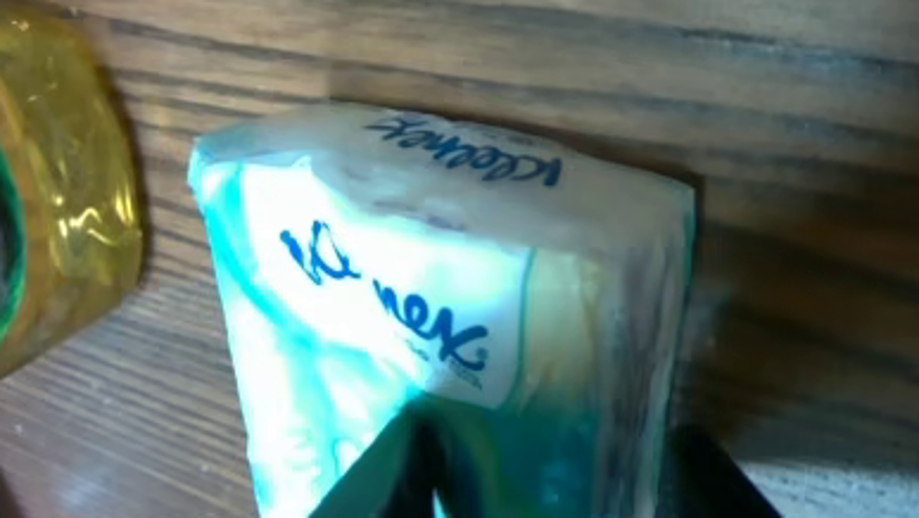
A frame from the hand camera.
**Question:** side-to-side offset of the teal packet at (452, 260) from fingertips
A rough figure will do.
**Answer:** For the teal packet at (452, 260): 0.01m left.

